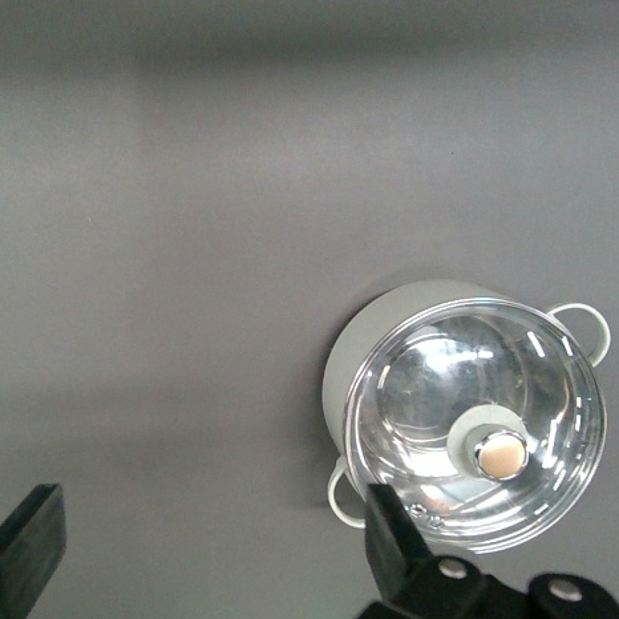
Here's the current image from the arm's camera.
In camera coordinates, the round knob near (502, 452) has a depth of 42 centimeters.
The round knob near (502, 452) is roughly 4 centimeters across.
